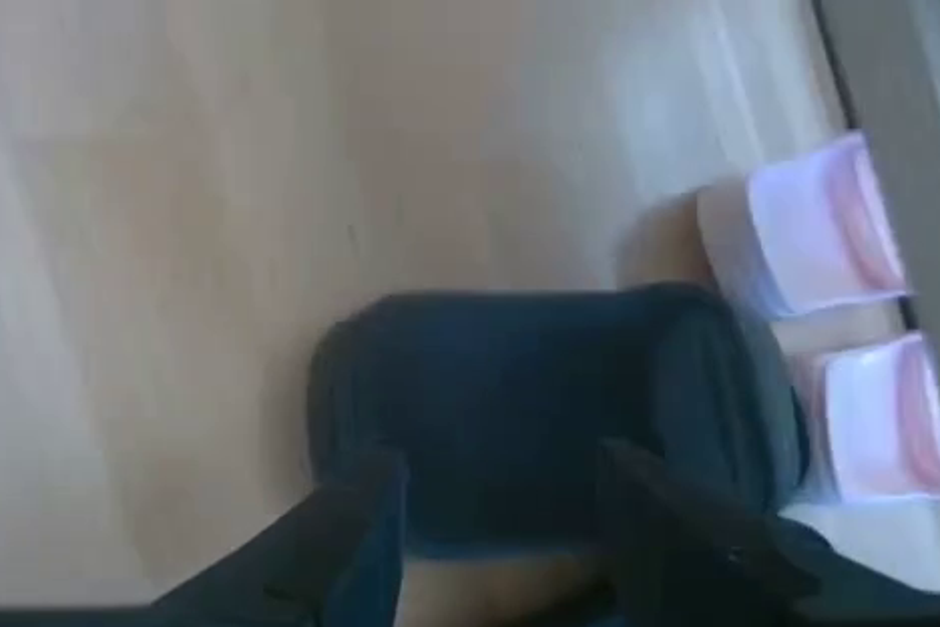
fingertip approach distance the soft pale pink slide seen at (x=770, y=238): 209 millimeters
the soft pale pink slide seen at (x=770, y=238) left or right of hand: right
